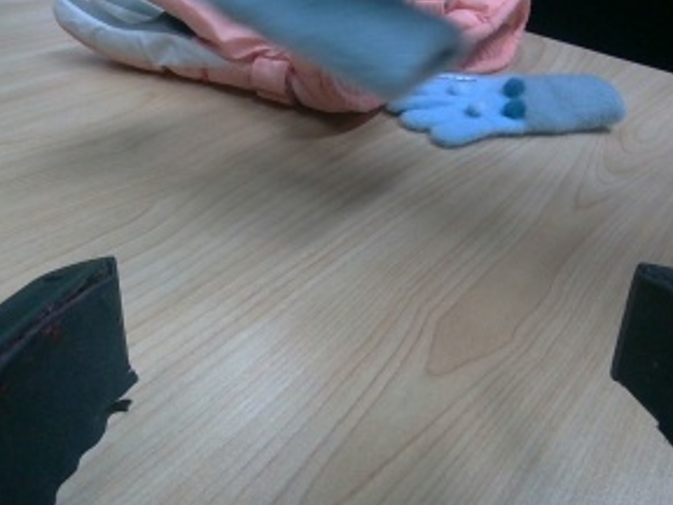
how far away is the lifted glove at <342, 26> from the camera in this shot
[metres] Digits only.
0.161
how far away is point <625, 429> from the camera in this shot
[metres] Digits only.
0.146
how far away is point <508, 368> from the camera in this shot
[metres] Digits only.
0.160
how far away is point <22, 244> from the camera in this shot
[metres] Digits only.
0.184
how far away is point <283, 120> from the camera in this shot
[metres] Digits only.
0.279
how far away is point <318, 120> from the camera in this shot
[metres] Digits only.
0.282
